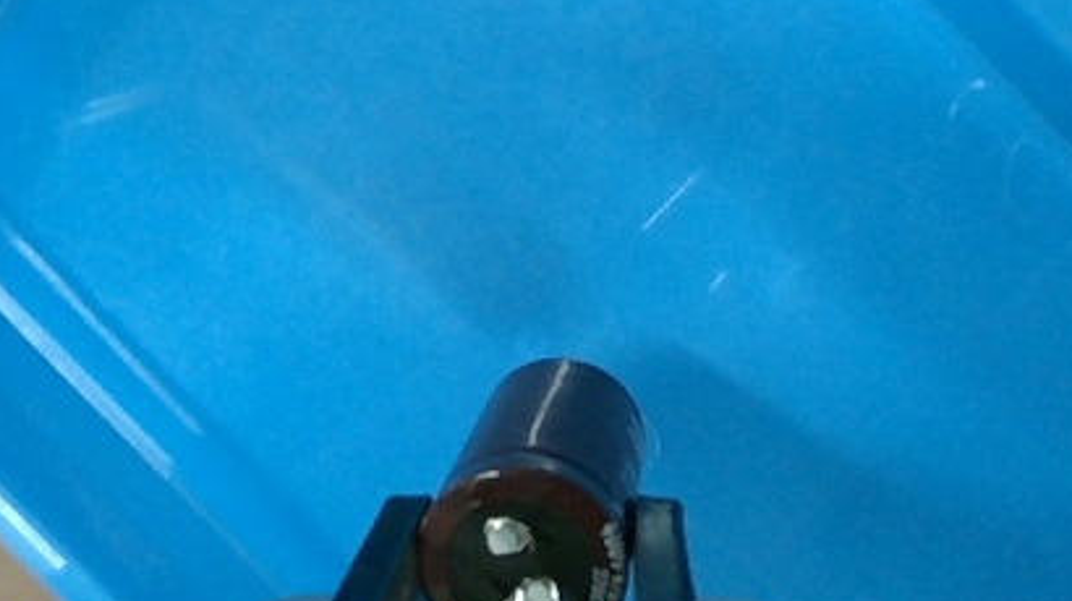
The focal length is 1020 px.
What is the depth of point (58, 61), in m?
0.238
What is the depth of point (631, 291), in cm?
21.4
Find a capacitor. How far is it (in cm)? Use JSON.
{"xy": [526, 523], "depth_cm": 14.0}
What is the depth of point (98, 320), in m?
0.259
